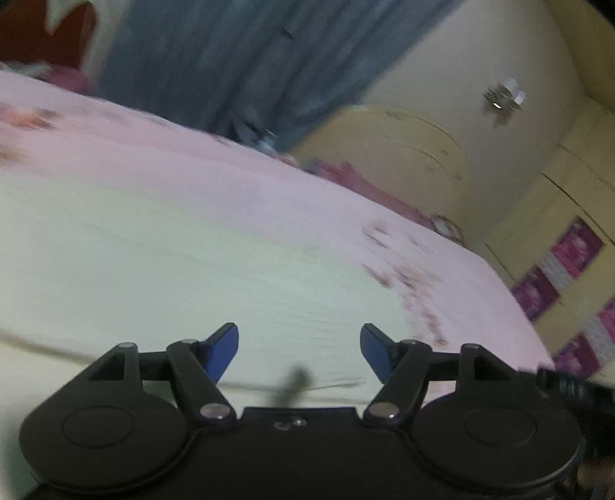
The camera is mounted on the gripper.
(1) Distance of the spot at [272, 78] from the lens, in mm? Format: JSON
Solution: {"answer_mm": 1243}
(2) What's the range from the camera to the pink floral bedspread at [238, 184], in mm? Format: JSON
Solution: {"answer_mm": 356}
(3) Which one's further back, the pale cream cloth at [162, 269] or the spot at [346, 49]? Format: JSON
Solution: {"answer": "spot at [346, 49]"}
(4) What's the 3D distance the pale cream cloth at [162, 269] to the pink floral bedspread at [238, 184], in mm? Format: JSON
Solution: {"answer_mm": 186}
